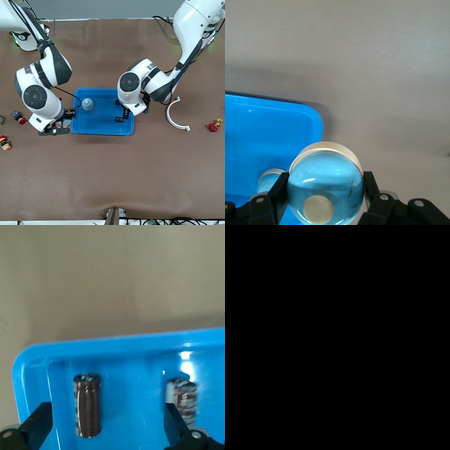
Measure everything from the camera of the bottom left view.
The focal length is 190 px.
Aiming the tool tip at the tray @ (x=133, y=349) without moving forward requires 0.9 inches right and 2.1 inches up.
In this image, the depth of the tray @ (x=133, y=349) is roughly 6.7 inches.
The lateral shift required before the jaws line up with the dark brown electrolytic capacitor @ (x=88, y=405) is 0.9 inches left.
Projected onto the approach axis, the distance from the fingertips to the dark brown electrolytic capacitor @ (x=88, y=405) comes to 1.1 inches.
